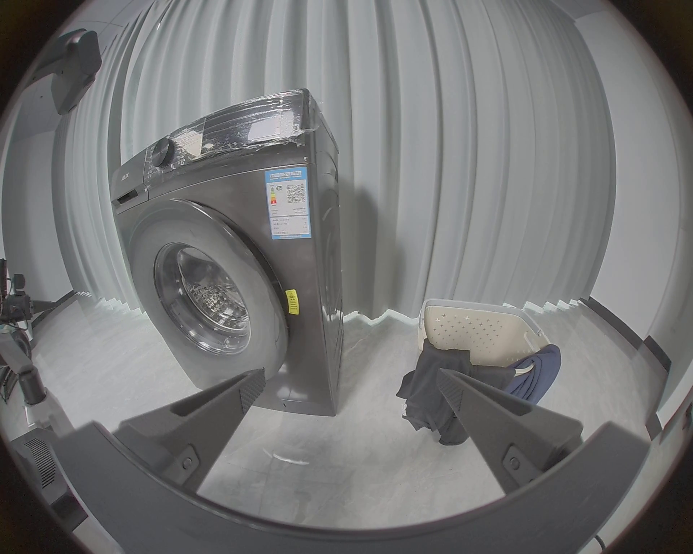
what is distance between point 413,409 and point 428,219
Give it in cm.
74.3 cm
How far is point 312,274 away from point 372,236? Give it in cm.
58.2 cm
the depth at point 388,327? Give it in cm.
100.5 cm
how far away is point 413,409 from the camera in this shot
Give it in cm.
41.0 cm
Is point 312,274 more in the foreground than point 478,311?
yes
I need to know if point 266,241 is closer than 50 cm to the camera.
yes
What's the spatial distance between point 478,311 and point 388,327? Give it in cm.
53.1 cm
